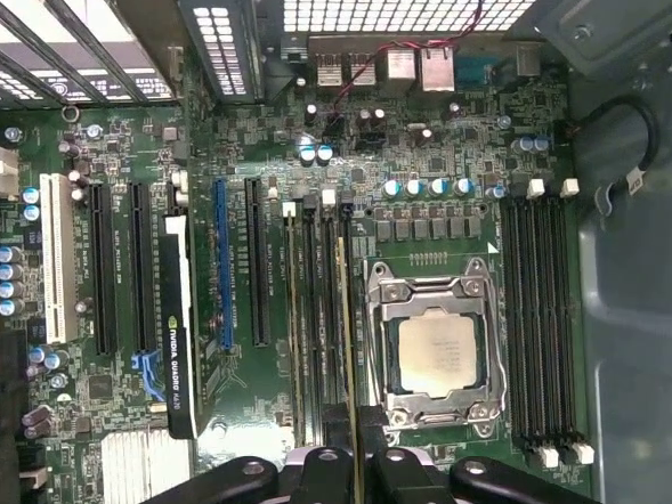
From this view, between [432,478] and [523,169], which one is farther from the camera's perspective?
[523,169]

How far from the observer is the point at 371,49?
0.756ft

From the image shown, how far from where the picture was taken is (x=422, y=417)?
0.25m

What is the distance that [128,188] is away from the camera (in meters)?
0.23

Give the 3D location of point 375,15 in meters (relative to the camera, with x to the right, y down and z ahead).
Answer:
(0.018, -0.106, 0.202)

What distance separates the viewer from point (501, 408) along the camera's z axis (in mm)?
255

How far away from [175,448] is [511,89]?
271 millimetres

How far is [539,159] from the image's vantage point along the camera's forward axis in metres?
0.27

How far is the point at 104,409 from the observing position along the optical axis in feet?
0.78

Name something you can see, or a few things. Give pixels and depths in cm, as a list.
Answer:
- processor socket (435,350): 24.9 cm
- white end clips (329,196): 23.4 cm

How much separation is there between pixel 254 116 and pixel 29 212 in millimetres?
128

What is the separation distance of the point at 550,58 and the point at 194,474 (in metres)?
0.30

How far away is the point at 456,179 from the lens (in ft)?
0.85

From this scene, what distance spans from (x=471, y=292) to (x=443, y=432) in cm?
8.1

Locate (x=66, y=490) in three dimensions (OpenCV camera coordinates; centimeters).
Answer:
(-14.3, 12.7, 23.4)

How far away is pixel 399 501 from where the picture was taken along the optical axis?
9.1 cm

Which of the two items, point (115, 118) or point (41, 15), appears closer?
point (41, 15)

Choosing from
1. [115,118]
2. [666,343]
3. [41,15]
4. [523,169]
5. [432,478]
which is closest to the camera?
[432,478]
